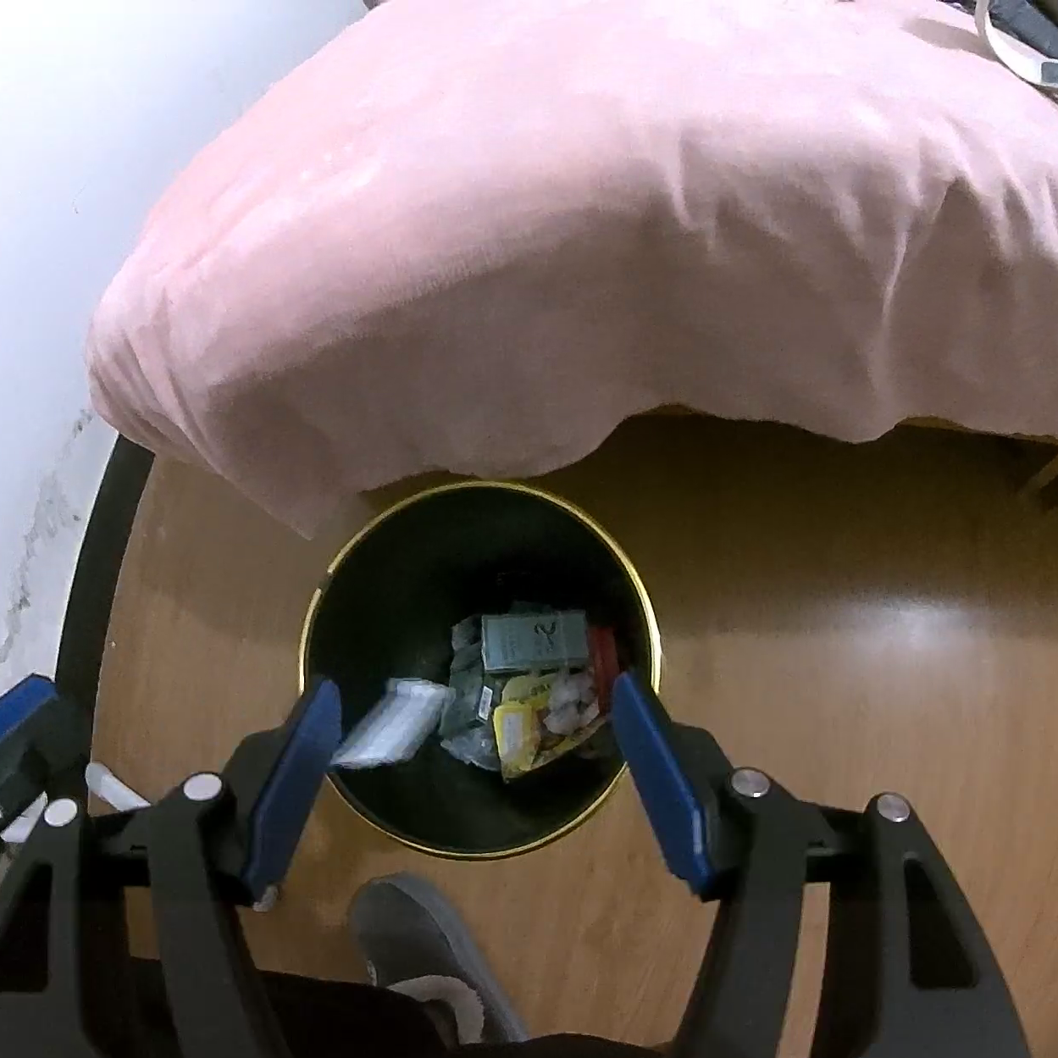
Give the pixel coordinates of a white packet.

<391, 721>

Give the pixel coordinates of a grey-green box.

<534, 642>

